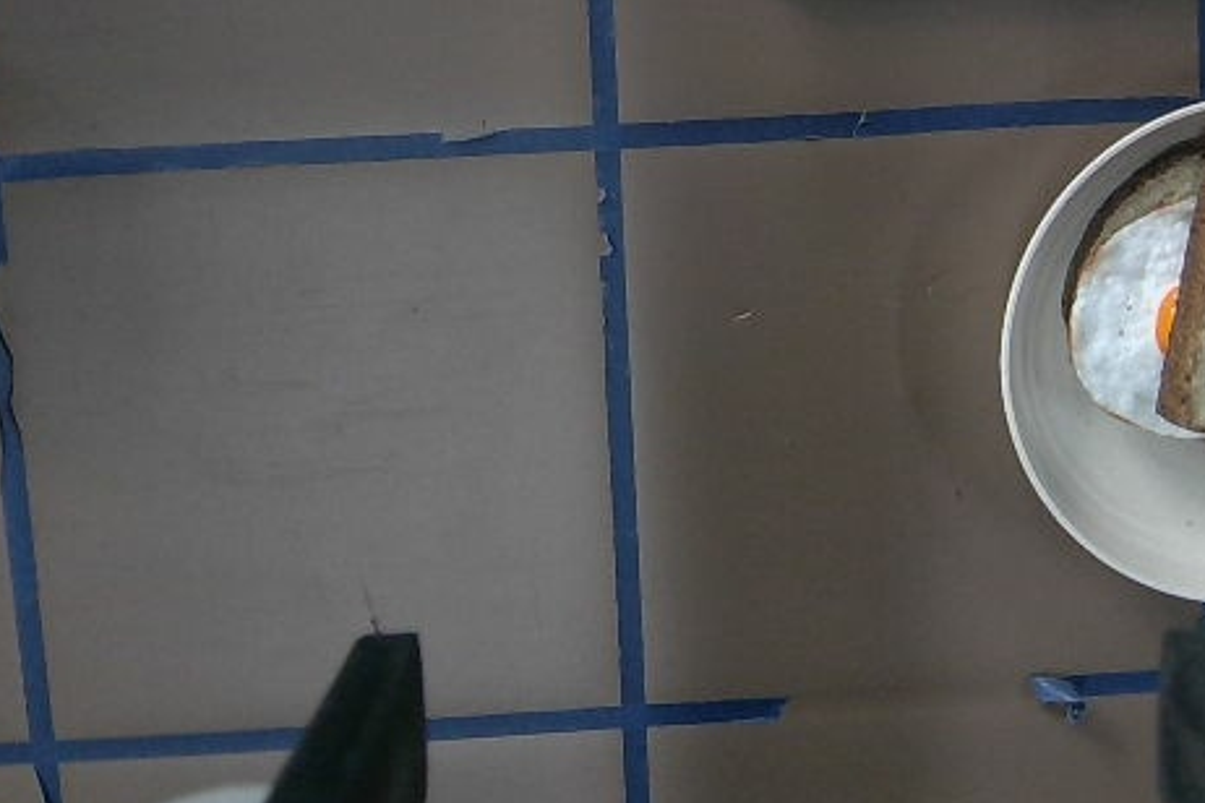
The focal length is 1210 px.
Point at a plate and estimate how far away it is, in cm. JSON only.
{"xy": [1169, 512], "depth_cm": 49.3}
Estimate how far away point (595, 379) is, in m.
0.48
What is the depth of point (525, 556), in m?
0.49
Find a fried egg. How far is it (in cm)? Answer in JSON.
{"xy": [1125, 308], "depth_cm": 46.4}
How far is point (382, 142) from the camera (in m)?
0.47
